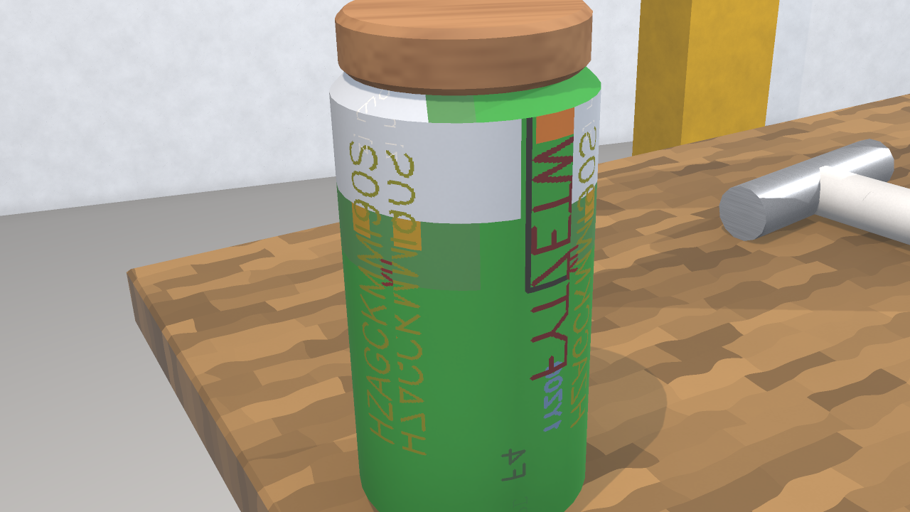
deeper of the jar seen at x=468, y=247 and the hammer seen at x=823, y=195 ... The hammer.
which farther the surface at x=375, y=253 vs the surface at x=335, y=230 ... The surface at x=335, y=230.
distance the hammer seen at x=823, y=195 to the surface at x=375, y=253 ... 0.30 m.
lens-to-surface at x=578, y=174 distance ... 0.23 m.
